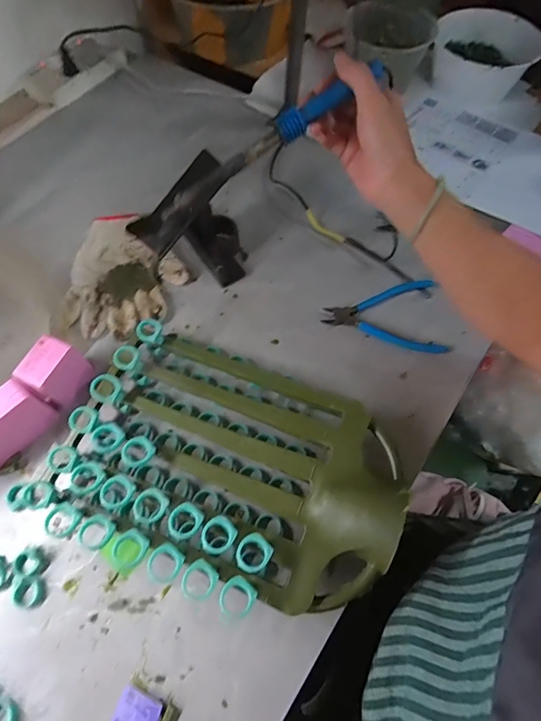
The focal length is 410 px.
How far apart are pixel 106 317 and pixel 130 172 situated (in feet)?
1.07

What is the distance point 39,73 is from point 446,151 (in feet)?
2.34

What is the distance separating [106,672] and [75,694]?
28mm

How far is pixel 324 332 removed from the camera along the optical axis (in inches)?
19.97

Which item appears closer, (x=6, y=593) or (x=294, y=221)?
(x=6, y=593)

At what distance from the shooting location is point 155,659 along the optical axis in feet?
1.18

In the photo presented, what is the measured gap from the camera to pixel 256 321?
1.709 ft

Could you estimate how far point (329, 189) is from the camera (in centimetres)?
57.6

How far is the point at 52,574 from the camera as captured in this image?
1.289 ft

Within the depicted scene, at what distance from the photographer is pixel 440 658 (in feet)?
1.04

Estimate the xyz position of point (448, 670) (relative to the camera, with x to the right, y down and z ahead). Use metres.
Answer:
(0.134, 0.235, 0.308)

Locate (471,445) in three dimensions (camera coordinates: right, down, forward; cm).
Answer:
(54.2, 22.9, 109.7)

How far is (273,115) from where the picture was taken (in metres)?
0.73

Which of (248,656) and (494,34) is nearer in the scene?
(248,656)

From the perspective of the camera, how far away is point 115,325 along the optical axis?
19.90 inches

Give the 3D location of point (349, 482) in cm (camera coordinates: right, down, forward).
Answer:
(7.0, 11.0, 36.4)

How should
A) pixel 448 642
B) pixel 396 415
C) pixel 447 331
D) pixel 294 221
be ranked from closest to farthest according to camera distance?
1. pixel 448 642
2. pixel 396 415
3. pixel 447 331
4. pixel 294 221

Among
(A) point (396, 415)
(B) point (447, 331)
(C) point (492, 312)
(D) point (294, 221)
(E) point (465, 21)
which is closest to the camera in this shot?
(C) point (492, 312)

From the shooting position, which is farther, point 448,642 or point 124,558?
point 124,558

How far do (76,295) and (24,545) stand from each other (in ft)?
0.97

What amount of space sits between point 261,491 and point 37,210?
0.56 m

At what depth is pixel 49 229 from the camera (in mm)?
628

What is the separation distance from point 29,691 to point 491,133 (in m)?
0.92
